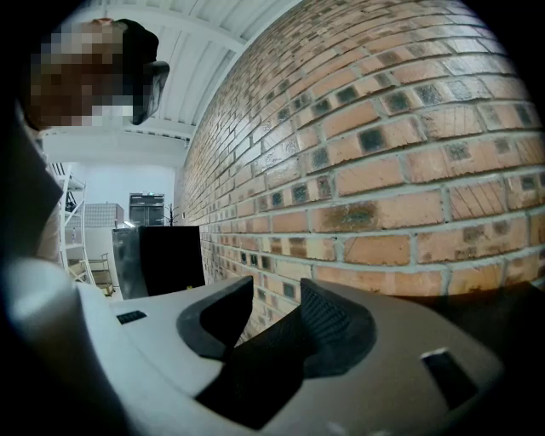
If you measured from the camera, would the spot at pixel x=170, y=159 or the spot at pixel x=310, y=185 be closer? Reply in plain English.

It looks like the spot at pixel x=310, y=185 is nearer.

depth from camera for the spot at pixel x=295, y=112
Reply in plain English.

The spot at pixel x=295, y=112 sits about 285 mm away.

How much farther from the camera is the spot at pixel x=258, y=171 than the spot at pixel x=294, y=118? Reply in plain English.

Roughly 107 mm.

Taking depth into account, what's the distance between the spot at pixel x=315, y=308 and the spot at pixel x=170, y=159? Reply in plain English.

approx 2955 mm

